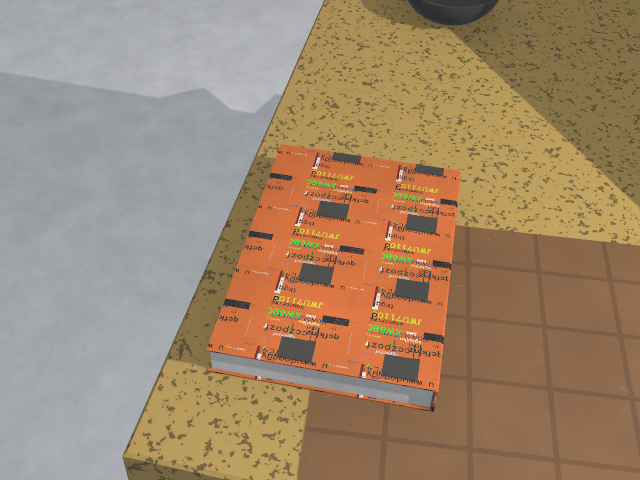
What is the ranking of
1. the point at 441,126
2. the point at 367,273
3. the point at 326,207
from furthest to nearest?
the point at 441,126 > the point at 326,207 > the point at 367,273

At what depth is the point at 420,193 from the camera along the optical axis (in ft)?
1.79

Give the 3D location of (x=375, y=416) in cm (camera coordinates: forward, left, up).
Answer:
(44.3, -3.0, -9.6)

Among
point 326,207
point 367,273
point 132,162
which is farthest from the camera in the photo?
point 132,162

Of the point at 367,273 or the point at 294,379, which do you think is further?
the point at 367,273

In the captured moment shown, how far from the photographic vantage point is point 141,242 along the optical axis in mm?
1440

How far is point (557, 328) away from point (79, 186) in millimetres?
1215

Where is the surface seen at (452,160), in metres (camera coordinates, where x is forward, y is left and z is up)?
(0.604, -0.098, 0.059)

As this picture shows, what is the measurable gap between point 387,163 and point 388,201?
0.04 meters

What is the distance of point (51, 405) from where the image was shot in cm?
119.6

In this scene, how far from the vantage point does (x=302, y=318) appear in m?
0.47

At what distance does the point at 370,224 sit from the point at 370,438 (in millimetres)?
146

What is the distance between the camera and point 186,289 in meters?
1.37

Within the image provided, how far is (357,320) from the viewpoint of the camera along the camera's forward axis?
1.526ft

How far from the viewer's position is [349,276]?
48.9 cm

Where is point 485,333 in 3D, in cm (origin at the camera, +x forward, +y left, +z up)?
(48.7, -9.9, -5.6)

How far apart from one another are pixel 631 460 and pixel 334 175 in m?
0.26

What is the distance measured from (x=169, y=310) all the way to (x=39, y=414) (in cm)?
25.9

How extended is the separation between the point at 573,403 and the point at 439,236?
130 millimetres

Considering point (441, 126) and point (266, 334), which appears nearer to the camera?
point (266, 334)

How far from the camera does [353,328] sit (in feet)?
1.51

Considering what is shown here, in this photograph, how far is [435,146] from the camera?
0.61 metres
